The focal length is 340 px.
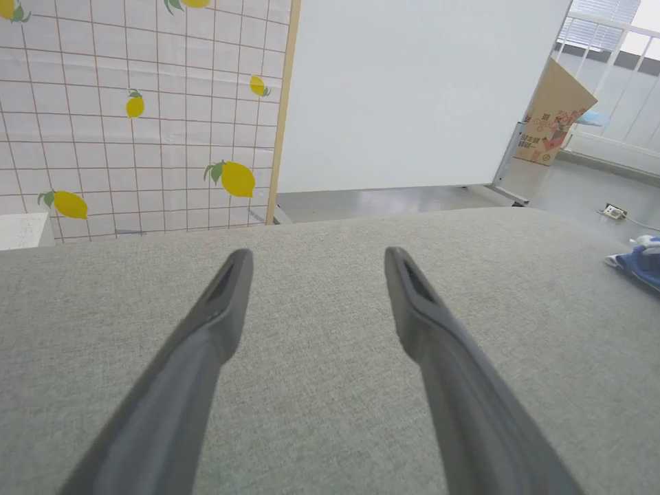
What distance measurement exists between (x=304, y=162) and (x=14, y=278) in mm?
844

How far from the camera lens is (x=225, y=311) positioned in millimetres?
81

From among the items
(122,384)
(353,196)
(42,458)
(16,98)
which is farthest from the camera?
(353,196)

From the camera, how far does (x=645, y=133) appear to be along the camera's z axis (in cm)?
262.9

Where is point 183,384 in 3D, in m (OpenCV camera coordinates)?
(-0.029, 0.027, 0.065)

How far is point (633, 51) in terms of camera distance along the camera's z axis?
2505 mm

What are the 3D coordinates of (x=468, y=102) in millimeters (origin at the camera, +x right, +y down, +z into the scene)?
(480, -508, 1174)

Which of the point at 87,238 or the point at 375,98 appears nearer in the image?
the point at 87,238

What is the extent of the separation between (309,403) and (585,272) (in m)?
0.315

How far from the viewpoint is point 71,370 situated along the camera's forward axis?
5.52 inches

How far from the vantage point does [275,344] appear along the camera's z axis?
0.178 metres

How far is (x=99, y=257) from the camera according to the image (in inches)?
8.60

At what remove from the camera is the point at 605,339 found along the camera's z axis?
0.243m

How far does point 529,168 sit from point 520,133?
1.055 m

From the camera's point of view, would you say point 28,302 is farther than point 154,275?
No

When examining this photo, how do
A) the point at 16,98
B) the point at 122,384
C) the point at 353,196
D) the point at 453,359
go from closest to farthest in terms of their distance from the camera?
the point at 453,359 < the point at 122,384 < the point at 16,98 < the point at 353,196

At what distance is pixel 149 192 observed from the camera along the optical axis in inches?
26.15

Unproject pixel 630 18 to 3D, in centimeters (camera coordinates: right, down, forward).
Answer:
(222.5, -169.4, 243.1)

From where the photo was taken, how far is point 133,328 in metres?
0.168

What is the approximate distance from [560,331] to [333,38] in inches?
32.83

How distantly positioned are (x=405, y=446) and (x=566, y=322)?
6.92 inches

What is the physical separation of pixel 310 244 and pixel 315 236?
0.019m

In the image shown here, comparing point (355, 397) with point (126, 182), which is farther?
point (126, 182)
